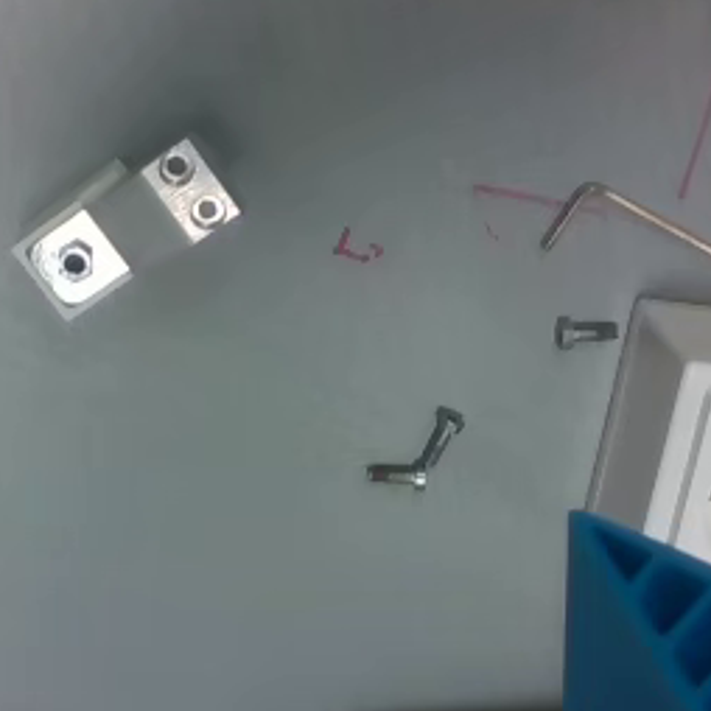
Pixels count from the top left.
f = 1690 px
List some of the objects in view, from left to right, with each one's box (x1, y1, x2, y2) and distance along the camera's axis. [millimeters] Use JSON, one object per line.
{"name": "silver metal bracket", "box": [14, 140, 241, 319], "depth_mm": 391}
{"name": "metal screw", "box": [367, 462, 428, 490], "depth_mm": 437}

